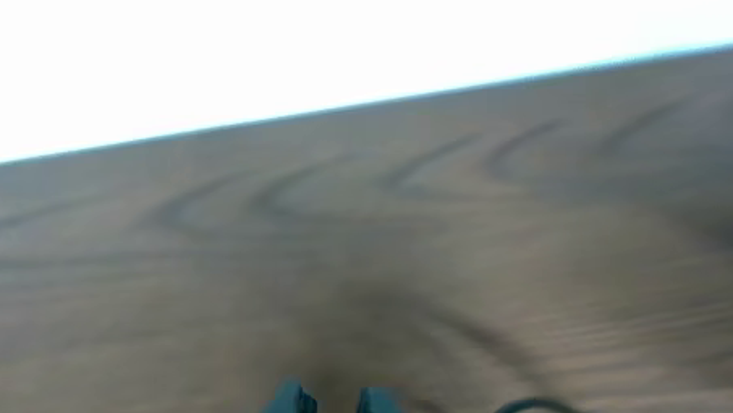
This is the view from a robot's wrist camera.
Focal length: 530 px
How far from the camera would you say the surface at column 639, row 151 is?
47.8 cm
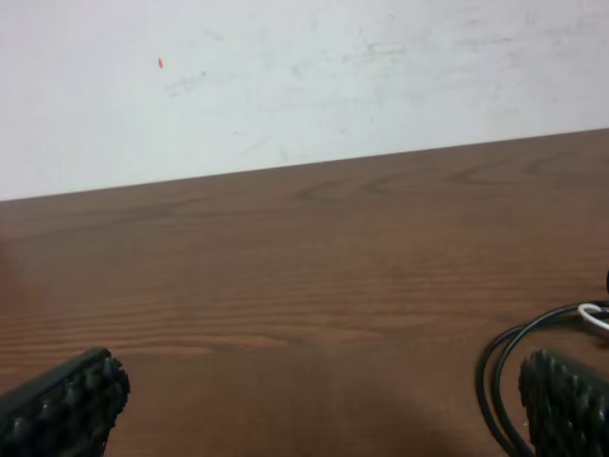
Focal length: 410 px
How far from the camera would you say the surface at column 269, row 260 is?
42.0 cm
